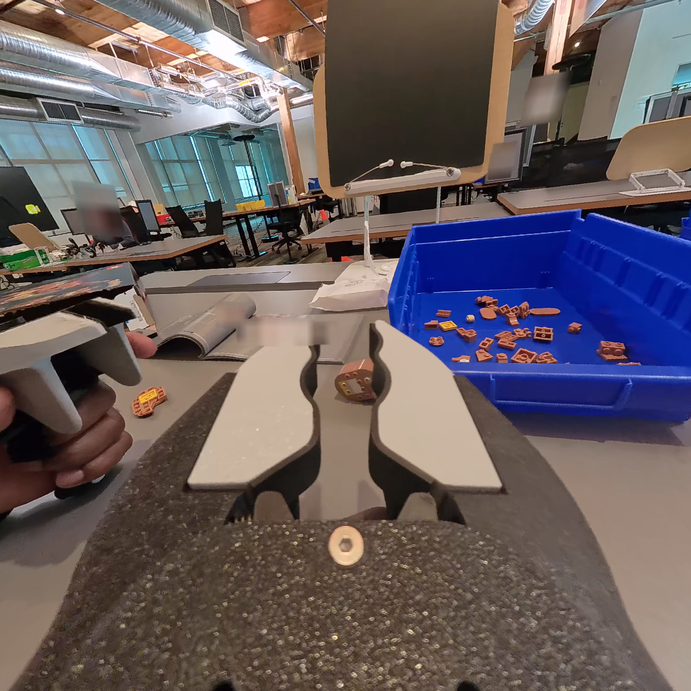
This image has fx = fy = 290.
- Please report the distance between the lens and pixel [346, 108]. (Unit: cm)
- approximately 54.3 cm
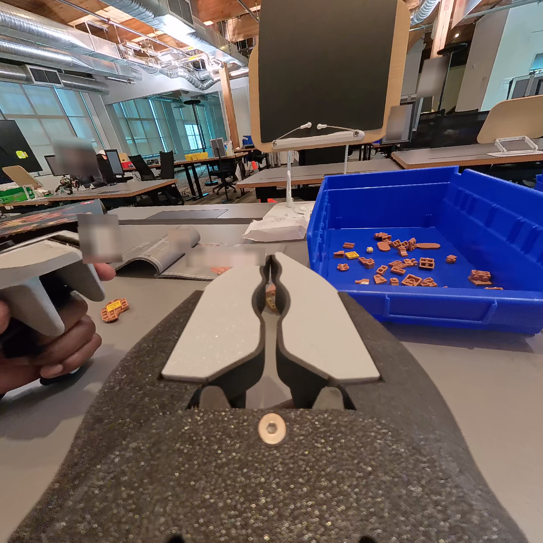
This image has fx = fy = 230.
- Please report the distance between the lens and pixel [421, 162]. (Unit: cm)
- approximately 144.4 cm
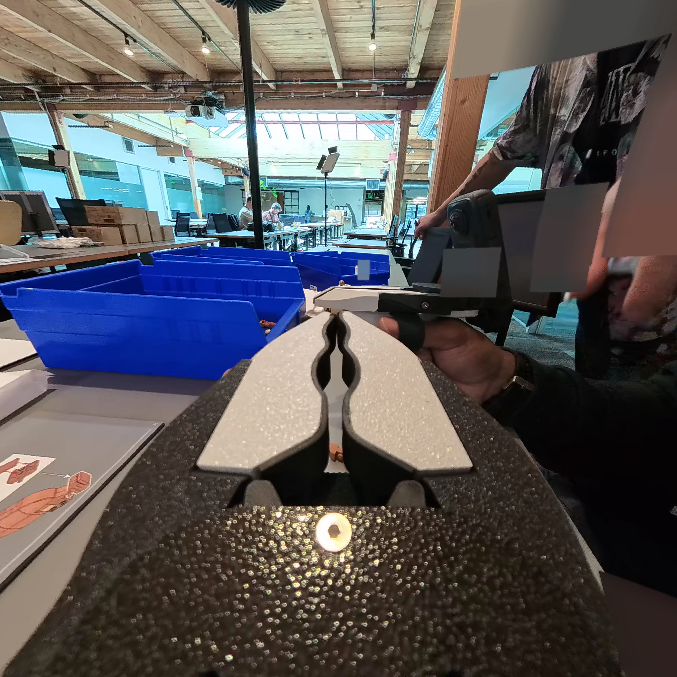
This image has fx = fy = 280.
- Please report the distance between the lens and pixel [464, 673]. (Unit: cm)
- approximately 3.6 cm
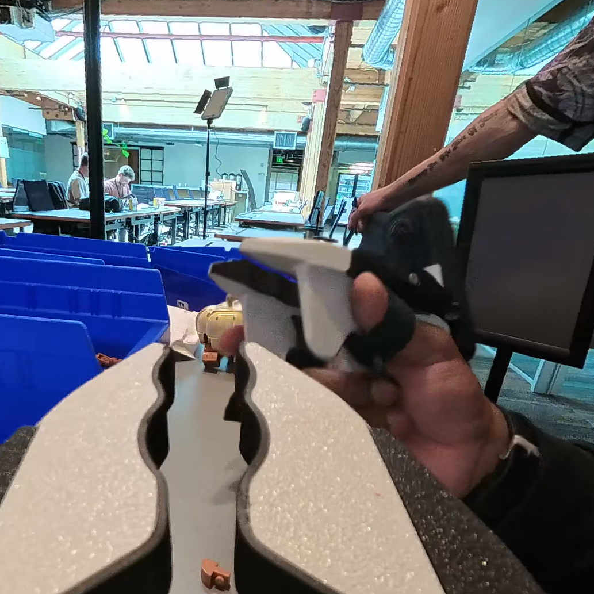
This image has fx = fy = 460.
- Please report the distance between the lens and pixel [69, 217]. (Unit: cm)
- approximately 391.5 cm
